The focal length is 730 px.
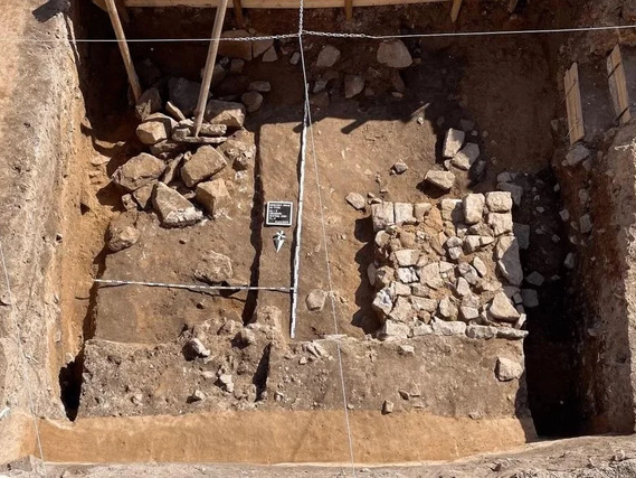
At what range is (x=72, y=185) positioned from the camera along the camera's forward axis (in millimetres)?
8310

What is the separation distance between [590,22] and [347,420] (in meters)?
5.28

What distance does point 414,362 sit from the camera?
23.7ft

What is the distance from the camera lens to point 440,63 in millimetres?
9238

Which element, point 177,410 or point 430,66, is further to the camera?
point 430,66

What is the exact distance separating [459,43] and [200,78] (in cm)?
330

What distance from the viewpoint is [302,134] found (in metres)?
8.82

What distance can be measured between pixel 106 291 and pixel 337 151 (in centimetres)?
310

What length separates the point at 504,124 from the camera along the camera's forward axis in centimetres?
898

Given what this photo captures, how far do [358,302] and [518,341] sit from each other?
1721 mm

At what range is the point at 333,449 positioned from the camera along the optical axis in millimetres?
6768

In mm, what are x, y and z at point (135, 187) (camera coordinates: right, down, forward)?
(-2130, -601, 8614)

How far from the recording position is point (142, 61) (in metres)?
9.26

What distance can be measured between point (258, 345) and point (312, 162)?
2.42 m

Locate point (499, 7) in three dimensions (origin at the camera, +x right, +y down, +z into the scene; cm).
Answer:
(227, -290, 917)

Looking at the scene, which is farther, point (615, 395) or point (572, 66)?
point (572, 66)

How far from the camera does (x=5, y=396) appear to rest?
6407 mm

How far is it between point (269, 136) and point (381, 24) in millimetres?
2012

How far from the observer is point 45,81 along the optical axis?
7.85 metres

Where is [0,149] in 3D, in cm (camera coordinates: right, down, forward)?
(-320, -90, 744)
